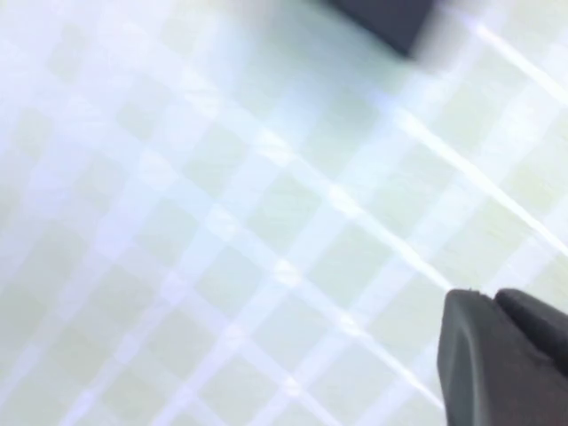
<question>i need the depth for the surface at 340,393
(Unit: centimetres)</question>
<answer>Looks like 28.5 centimetres.</answer>
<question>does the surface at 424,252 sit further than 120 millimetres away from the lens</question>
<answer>yes</answer>
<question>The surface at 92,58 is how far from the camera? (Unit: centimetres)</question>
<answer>Somewhere near 26.1 centimetres.</answer>
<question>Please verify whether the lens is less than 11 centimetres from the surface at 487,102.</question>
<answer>no</answer>
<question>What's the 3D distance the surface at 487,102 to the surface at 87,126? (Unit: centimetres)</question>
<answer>About 19.0 centimetres, straight-line.</answer>
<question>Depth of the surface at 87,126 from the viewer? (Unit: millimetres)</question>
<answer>Maybe 273 millimetres.</answer>
